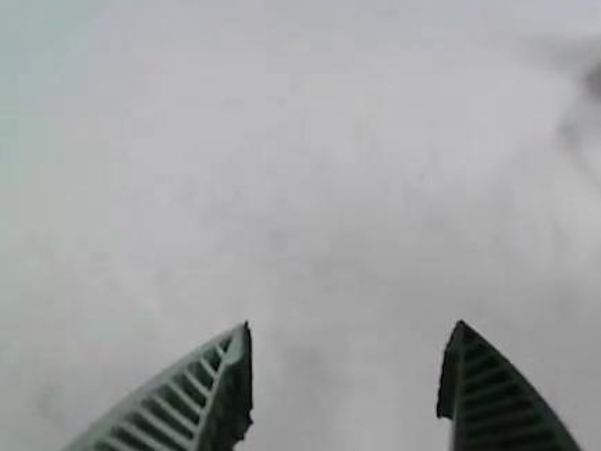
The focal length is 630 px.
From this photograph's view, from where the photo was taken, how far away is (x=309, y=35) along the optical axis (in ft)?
0.876

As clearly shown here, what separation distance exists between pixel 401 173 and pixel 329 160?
0.089 ft

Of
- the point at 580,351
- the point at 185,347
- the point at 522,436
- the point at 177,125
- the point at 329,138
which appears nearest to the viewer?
the point at 522,436

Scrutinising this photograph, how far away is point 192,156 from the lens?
0.247 meters

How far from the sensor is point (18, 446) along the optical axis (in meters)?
0.199

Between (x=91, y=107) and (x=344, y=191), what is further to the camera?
(x=91, y=107)

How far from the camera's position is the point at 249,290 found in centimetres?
21.0

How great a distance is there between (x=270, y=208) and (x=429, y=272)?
0.061 metres

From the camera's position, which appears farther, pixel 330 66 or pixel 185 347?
pixel 330 66

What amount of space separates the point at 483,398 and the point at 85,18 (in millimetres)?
280

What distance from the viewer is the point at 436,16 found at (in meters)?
0.256

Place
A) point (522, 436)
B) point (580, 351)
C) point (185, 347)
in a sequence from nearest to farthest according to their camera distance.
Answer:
point (522, 436)
point (580, 351)
point (185, 347)

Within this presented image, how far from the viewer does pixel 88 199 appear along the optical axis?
247 millimetres

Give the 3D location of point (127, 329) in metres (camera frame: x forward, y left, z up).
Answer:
(0.213, 0.059, -0.035)

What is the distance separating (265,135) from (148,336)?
8.8 cm

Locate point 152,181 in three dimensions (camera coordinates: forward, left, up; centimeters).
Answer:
(24.4, 5.8, 1.7)

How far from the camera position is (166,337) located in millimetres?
208

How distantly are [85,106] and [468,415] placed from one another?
23.0cm

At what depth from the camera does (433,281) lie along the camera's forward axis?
0.197 meters

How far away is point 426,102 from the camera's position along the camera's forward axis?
23.4cm

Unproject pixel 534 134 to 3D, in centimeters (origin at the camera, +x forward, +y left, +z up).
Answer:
(21.6, -8.0, 3.1)

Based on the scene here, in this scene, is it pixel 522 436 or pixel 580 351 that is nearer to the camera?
pixel 522 436

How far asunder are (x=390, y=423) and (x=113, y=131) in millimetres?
165
